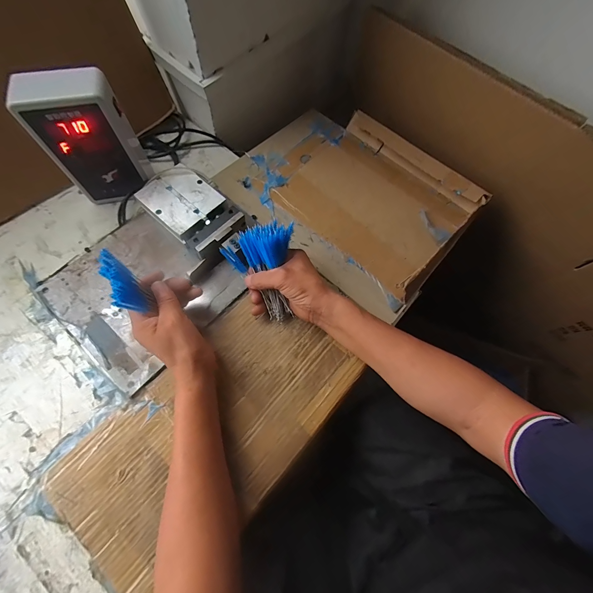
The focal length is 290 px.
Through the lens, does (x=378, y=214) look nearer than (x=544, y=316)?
Yes

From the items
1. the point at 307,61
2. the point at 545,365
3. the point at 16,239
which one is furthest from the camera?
the point at 545,365

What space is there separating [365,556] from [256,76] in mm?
992

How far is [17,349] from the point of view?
41.3 cm

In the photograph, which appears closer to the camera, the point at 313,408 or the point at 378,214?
the point at 313,408

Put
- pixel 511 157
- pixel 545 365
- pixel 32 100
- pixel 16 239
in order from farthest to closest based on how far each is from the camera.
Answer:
pixel 545 365 > pixel 511 157 > pixel 16 239 > pixel 32 100

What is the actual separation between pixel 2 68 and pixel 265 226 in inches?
17.34

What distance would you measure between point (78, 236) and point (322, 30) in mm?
683

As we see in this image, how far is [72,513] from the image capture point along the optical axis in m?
0.343

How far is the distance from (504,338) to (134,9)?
1.160 metres

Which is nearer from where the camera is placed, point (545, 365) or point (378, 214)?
point (378, 214)

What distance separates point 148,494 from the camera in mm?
356

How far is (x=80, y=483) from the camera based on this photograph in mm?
353

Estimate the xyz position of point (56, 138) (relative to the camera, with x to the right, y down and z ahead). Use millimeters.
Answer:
(-323, -213, 392)

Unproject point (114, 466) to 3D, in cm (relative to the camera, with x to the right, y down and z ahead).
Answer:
(-22.7, 21.3, 36.3)

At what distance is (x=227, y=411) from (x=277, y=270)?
0.658ft

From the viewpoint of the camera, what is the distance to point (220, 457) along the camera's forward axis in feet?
1.120

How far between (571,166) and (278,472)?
65.0 centimetres

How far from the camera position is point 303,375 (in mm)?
422

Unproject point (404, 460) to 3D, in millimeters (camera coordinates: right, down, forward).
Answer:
(168, 254, 452)

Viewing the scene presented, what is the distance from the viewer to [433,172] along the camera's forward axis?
556mm

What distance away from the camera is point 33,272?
457 millimetres

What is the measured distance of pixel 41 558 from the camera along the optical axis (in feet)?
1.085
